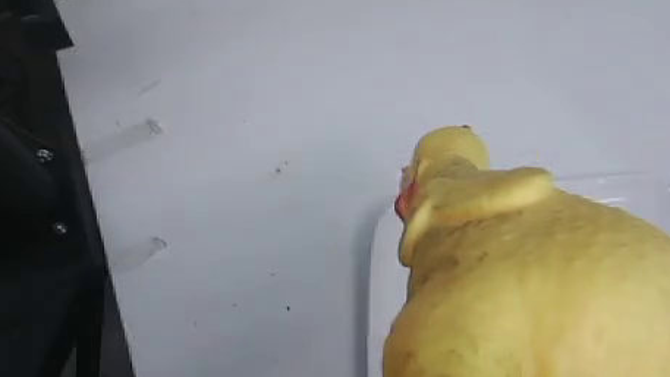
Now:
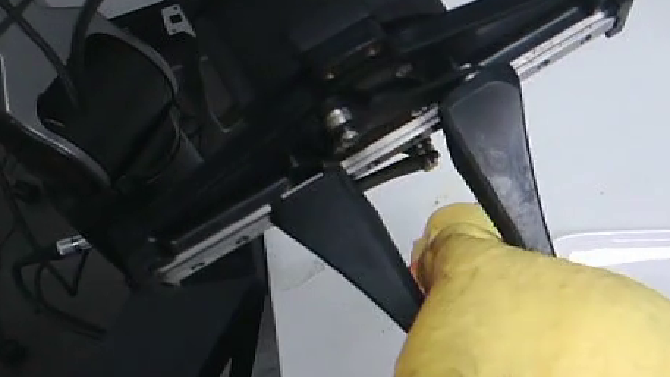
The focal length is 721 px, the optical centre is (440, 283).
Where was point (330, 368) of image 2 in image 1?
[182, 346]
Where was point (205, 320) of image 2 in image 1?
[42, 310]
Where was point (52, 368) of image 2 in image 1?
out of view
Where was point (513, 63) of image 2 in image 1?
moved
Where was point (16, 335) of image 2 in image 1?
out of view
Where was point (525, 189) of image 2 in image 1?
moved
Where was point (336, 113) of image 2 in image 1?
moved
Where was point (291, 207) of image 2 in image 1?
moved
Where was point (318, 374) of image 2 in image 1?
[170, 353]
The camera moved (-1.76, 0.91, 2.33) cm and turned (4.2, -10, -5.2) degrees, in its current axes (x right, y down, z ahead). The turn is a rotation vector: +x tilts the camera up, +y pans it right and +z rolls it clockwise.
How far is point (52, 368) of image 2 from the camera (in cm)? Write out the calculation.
In image 1: out of view, so can't triangulate
Depth by eye ≈ 146.9 cm
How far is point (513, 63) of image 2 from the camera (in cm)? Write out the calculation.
In image 1: it moved, so can't triangulate
Depth by eye ≈ 21.7 cm
